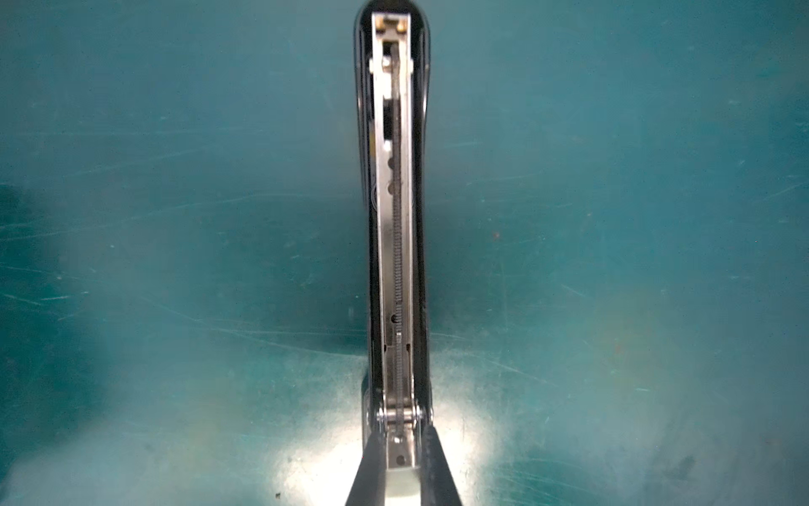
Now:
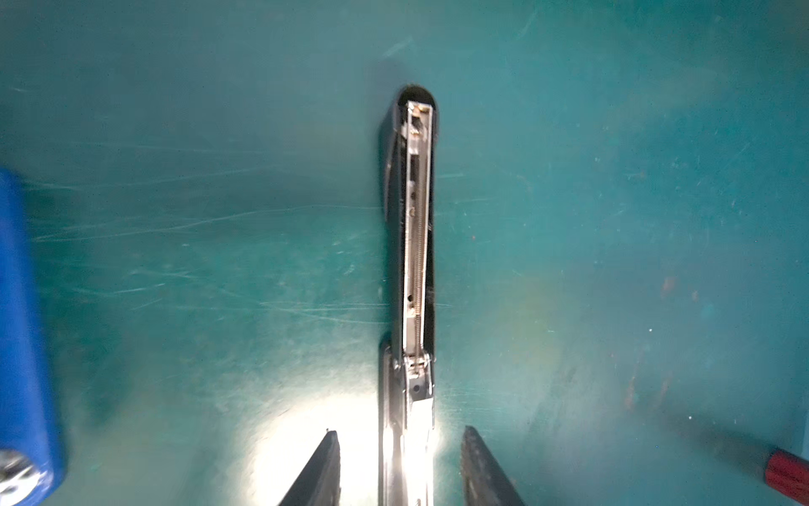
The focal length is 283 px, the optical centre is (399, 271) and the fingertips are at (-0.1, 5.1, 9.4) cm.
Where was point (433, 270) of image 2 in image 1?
[425, 278]
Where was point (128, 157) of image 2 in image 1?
[56, 146]
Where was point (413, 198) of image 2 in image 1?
[391, 167]
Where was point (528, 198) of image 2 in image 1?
[591, 177]
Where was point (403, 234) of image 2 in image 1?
[375, 223]
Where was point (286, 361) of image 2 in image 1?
[225, 397]
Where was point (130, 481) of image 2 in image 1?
out of view
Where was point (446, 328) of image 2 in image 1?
[452, 370]
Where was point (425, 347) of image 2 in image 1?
[416, 395]
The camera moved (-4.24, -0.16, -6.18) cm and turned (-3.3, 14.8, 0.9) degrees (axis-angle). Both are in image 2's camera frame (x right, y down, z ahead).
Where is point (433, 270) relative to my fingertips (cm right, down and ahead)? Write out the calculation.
Match in image 1: (425, 278)
Lens distortion: small
Without the rotation = (425, 278) rotated by (3.3, -14.8, -0.9) degrees = (351, 262)
Disparity in x = 351 − 433 = -82 px
Pixels from centre = 351 − 399 = -48 px
Depth = (focal length × move right − pixels from centre × move ahead) / disparity = (283 × (-4.24) − (-48) × (-6.18)) / (-82) = (-1199.92 − 296.64) / (-82) = -1496.56 / (-82) = 18.3 cm
Right of the camera = (x − centre x) × depth / focal length = (433 − 399) × 18.3 / 283 = 2.2 cm
Down from the camera = (y − centre y) × depth / focal length = (270 − 271) × 18.3 / 283 = -0.1 cm
Offset = (right, down, depth) − fingertips = (2.2, -0.1, 18.3) − (-0.1, 5.1, 9.4) = (2.3, -5.2, 8.9) cm
Between the fingers? no
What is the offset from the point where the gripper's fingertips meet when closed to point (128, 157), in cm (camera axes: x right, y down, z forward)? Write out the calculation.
Match in image 1: (56, 146)
Lens distortion: small
Without the rotation = (56, 146) rotated by (3.3, -14.8, -0.9) degrees = (-244, 61)
Disparity in x = -244 − 128 = -372 px
Pixels from centre = -244 − 399 = -643 px
Depth = (focal length × move right − pixels from centre × move ahead) / disparity = (283 × (-4.24) − (-643) × (-6.18)) / (-372) = (-1199.92 − 3973.74) / (-372) = -5173.66 / (-372) = 13.9 cm
Right of the camera ≈ -13.3 cm
Down from the camera ≈ -5.3 cm
Offset = (right, down, depth) − fingertips = (-13.3, -5.3, 13.9) − (-0.1, 5.1, 9.4) = (-13.2, -10.4, 4.5) cm
Between the fingers? no
